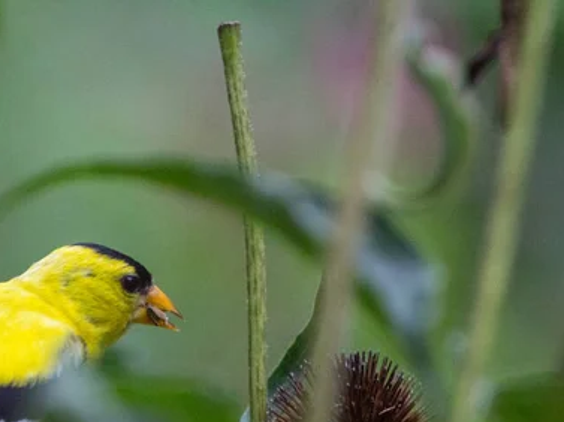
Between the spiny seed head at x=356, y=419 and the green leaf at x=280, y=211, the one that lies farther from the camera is the spiny seed head.
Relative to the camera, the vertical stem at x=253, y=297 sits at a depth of 0.436 meters.
